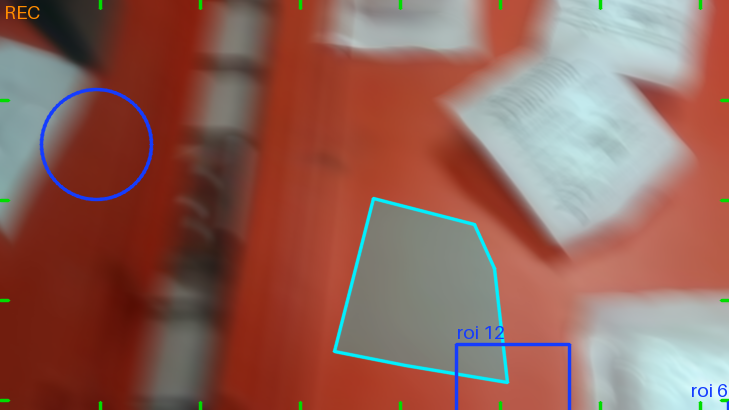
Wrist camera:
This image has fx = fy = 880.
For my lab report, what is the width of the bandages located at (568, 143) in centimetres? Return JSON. {"answer_cm": 7.0}
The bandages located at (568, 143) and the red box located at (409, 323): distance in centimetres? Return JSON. {"answer_cm": 10.2}
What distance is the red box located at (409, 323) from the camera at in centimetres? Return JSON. {"answer_cm": 37.6}
